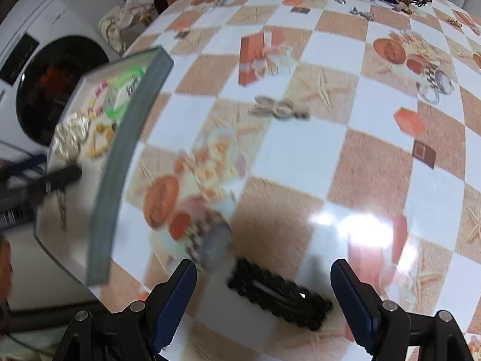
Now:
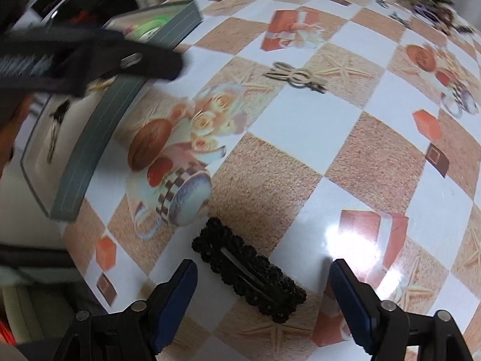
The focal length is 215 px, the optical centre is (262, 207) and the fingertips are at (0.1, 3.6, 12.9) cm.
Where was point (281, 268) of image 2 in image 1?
[307, 288]
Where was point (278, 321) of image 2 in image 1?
[314, 329]
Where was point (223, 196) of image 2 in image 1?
[243, 237]
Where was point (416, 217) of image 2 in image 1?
[414, 214]
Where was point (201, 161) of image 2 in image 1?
[215, 209]
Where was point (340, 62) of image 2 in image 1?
[316, 81]
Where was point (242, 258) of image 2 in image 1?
[273, 286]
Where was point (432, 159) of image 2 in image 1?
[419, 155]
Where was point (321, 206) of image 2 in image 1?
[329, 227]
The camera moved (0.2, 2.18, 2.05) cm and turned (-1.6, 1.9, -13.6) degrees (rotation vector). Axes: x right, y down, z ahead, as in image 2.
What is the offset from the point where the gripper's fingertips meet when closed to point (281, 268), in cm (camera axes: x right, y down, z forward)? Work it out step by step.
Match in image 1: (307, 288)
Lens distortion: too large to triangulate
Estimated depth ≈ 13.2 cm
Right of the camera ≈ 1.2 cm
Down from the camera ≈ 3.9 cm
From the fingertips = (right, down, depth) - fingertips = (1.2, 3.9, 13.2) - (0.1, 3.6, 12.9) = (1.1, 0.3, 0.3) cm
Would closing now pinch that exact spot? yes
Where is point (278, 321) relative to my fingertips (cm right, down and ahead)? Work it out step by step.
Match in image 1: (314, 329)
Lens distortion: too large to triangulate
Estimated depth ≈ 12.3 cm
Right of the camera ≈ 1.0 cm
Down from the camera ≈ 7.3 cm
From the fingertips = (right, down, depth) - fingertips = (1.0, 7.3, 12.3) - (0.1, 3.6, 12.9) = (0.9, 3.7, -0.6) cm
Would closing now pinch that exact spot? no
